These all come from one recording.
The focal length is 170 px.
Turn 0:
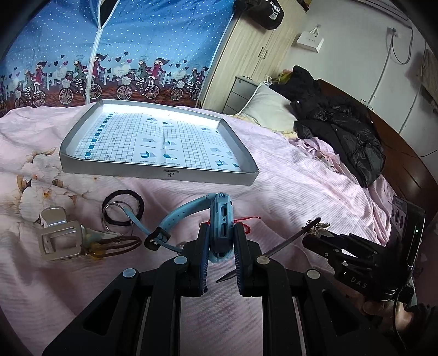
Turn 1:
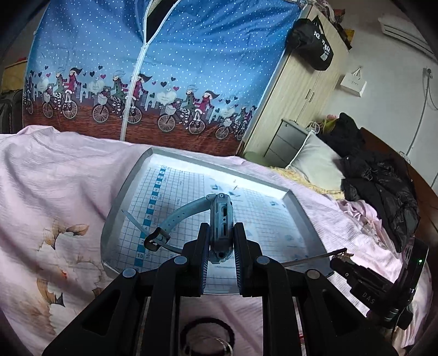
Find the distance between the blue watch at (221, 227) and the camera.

about 11.6cm

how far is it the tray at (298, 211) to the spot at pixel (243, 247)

about 32.6cm

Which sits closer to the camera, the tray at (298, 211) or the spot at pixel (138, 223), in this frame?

the spot at pixel (138, 223)

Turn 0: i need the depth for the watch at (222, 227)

about 11.5cm

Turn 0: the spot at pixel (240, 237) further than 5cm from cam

yes

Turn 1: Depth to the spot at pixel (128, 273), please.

about 6.1cm

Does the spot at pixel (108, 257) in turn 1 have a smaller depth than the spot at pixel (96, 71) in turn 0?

yes

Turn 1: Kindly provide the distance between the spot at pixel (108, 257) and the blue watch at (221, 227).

about 12.3cm

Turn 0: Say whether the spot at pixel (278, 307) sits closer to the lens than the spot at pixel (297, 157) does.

yes

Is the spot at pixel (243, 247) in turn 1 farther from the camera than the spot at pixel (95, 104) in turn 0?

no

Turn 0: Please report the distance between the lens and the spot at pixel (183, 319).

about 10.4cm

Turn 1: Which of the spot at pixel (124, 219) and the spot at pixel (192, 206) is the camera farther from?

the spot at pixel (124, 219)

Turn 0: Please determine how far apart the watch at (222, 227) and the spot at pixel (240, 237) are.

about 2.1cm

